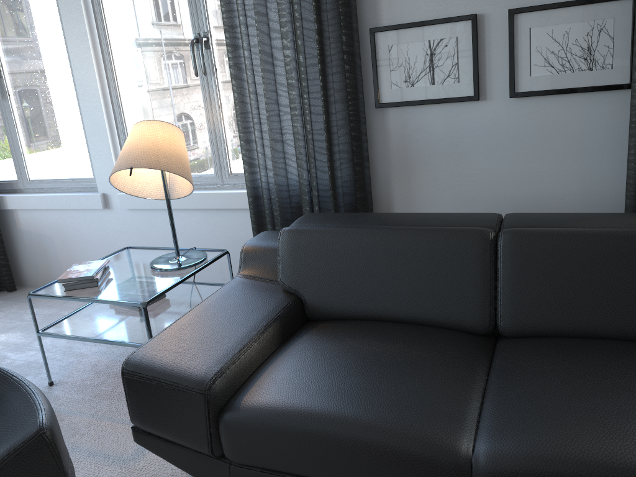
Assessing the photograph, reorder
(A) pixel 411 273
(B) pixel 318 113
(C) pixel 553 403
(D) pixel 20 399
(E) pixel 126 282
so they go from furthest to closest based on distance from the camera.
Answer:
(B) pixel 318 113
(E) pixel 126 282
(A) pixel 411 273
(D) pixel 20 399
(C) pixel 553 403

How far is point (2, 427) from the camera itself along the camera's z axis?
4.24ft

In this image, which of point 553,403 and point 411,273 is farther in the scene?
point 411,273

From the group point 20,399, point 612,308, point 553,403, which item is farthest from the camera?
point 612,308

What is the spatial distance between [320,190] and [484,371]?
117cm

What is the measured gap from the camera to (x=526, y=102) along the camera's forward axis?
2.13m

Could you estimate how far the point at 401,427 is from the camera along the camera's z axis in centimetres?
123

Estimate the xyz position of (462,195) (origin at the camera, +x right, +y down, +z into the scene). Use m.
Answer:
(0.61, -0.09, 2.32)

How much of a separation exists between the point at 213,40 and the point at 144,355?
164 centimetres

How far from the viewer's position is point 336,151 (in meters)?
2.36

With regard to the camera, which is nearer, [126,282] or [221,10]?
[126,282]

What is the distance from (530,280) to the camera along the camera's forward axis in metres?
1.59

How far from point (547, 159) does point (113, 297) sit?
174 centimetres

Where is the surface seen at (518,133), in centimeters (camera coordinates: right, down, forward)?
(79, -33, 217)

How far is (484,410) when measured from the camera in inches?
51.1

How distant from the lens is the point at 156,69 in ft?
9.16

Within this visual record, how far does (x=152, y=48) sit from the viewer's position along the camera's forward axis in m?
2.77

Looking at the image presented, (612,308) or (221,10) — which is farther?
(221,10)

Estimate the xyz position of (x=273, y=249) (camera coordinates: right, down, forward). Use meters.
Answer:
(-0.16, 0.12, 2.03)

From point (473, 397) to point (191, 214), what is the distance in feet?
6.29

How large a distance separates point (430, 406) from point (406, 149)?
51.2 inches

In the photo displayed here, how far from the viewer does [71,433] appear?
1932 mm

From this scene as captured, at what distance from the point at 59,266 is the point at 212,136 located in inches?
56.0
